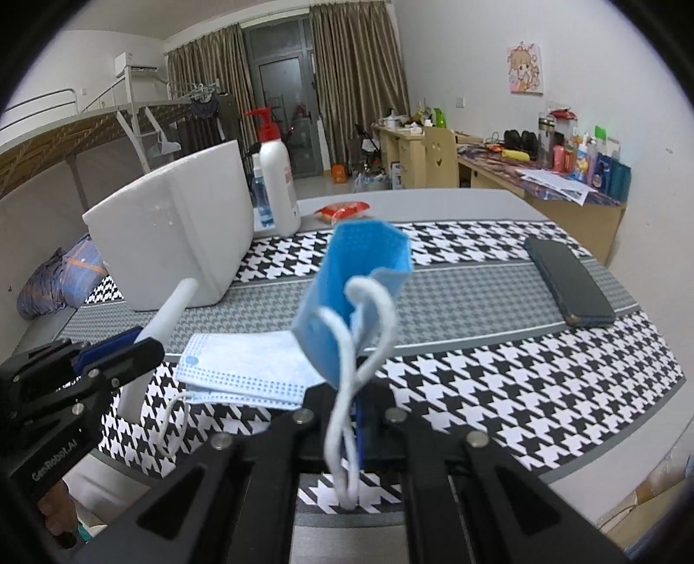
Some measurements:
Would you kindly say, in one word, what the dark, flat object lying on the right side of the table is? Phone
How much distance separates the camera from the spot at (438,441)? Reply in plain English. Its depth is about 2.6 inches.
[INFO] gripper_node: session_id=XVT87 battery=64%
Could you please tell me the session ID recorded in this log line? The session ID is XVT87.
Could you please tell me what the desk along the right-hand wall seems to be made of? Light-coloured wood
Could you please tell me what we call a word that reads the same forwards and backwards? A palindrome
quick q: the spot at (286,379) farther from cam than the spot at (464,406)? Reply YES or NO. NO
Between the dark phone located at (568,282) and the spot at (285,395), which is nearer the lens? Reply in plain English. The spot at (285,395), I think.
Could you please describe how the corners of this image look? The corners are darkened to black, as with a wide-angle lens.
